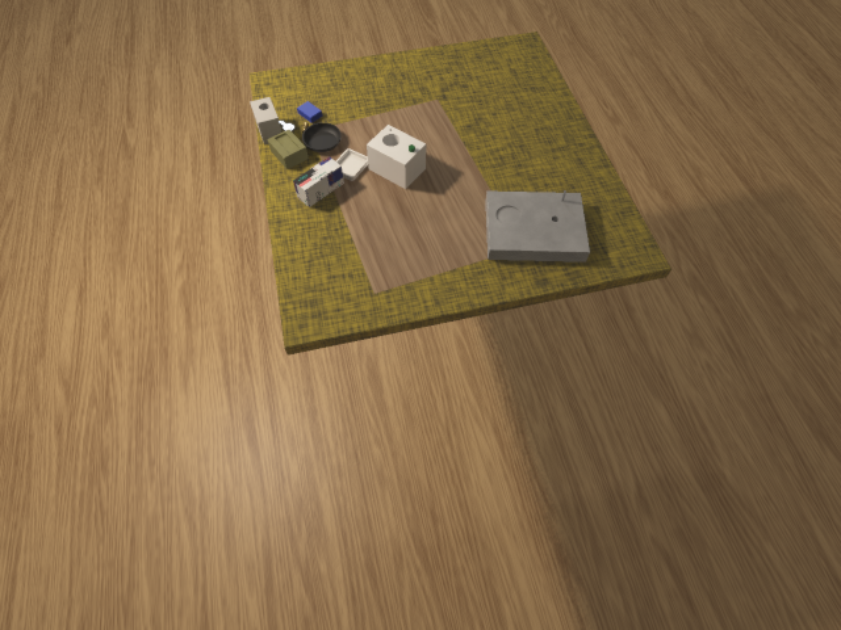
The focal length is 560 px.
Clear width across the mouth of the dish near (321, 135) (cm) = 8
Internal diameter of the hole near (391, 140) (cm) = 4
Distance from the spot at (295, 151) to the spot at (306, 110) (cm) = 14
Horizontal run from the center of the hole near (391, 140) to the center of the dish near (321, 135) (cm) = 17
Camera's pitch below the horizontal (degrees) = 60
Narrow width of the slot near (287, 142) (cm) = 3
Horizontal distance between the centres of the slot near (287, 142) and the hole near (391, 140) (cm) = 22
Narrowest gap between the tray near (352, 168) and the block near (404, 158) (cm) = 1
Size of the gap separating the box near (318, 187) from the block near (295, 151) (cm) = 7
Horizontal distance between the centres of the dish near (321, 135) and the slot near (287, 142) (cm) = 8
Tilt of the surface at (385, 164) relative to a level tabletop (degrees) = 90
